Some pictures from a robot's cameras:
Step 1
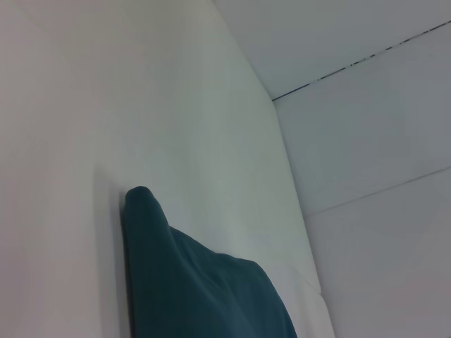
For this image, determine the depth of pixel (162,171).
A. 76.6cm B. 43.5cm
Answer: B. 43.5cm
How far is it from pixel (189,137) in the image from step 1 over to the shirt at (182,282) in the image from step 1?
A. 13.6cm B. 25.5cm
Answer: B. 25.5cm
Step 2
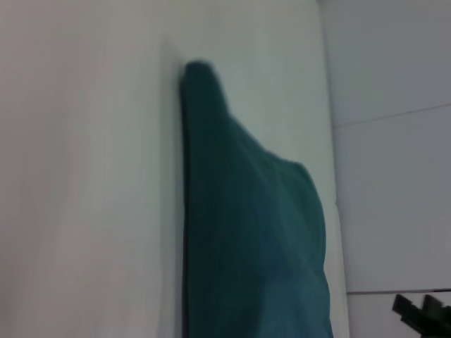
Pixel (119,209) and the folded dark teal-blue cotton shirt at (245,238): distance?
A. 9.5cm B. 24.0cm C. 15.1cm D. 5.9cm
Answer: A. 9.5cm
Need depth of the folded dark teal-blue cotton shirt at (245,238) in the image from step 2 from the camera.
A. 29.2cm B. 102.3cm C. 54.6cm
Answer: A. 29.2cm
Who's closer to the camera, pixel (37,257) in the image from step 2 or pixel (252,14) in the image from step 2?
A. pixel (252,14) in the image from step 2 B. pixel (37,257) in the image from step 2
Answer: B. pixel (37,257) in the image from step 2
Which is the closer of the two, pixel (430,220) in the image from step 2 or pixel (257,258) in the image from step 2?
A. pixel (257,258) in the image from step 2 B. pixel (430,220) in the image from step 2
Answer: A. pixel (257,258) in the image from step 2
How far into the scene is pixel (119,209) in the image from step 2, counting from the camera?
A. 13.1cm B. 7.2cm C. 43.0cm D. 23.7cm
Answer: D. 23.7cm
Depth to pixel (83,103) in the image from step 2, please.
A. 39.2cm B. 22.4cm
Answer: B. 22.4cm
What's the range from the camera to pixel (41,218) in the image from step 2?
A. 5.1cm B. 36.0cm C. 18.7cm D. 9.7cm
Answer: C. 18.7cm
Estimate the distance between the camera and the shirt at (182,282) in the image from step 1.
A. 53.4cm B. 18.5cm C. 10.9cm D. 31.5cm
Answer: D. 31.5cm
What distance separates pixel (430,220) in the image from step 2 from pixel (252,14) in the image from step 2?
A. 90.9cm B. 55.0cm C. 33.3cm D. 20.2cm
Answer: B. 55.0cm
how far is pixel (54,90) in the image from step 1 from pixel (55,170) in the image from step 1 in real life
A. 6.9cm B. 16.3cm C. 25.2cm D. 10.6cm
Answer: A. 6.9cm
